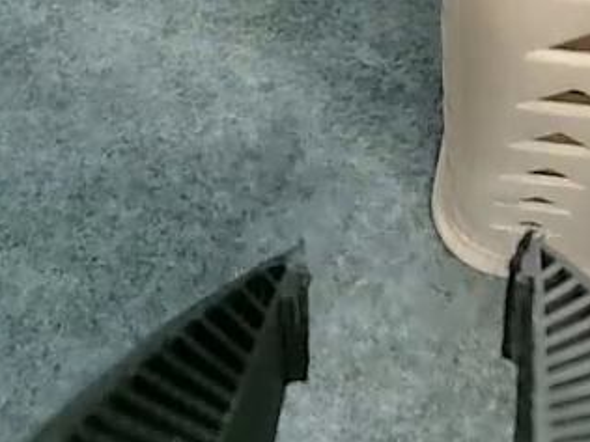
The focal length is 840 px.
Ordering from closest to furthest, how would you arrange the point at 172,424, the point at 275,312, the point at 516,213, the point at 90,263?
1. the point at 172,424
2. the point at 275,312
3. the point at 516,213
4. the point at 90,263

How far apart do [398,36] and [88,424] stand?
0.520 ft

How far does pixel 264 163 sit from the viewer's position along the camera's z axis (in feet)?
0.727

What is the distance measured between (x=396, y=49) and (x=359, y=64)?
0.037 ft

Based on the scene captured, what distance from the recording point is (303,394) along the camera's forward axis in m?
0.200

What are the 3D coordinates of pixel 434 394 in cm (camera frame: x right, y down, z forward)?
(3.2, 4.0, 19.7)

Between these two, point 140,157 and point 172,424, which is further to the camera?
point 140,157

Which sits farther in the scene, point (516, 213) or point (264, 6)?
point (264, 6)

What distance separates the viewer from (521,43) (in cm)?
10.5

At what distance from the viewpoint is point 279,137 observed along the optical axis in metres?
0.223

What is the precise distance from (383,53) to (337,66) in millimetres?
13

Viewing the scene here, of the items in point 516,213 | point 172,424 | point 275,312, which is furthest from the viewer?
point 516,213

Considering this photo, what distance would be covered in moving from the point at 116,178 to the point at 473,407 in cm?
10.7

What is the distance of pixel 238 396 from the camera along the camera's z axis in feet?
0.349

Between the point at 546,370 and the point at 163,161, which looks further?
the point at 163,161

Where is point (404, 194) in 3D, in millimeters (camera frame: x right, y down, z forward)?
(28, -7, 214)

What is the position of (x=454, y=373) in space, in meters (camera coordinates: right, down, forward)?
(0.037, 0.035, 0.198)

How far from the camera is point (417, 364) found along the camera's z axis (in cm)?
20.0

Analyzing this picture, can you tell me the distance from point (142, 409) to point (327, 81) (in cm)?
14.1

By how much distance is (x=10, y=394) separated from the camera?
0.209m

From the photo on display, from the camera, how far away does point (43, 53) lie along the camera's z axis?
240mm

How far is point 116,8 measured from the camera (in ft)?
0.797

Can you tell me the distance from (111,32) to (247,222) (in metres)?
0.072
